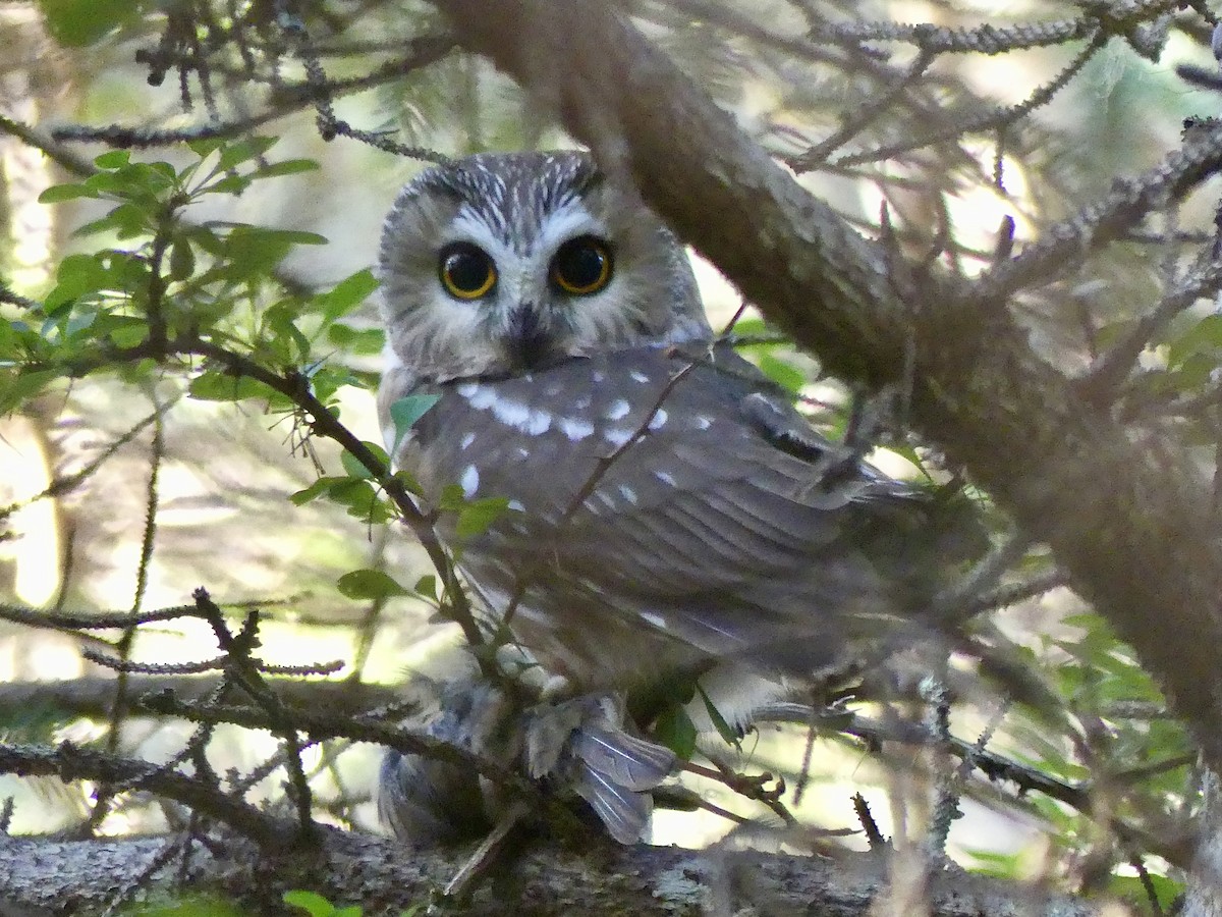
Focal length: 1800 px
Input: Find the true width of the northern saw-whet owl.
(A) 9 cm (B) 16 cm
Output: (A) 9 cm
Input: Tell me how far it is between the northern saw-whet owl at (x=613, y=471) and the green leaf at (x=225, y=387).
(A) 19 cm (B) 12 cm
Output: (B) 12 cm
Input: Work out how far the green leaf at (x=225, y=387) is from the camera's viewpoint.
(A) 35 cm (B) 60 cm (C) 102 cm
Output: (A) 35 cm
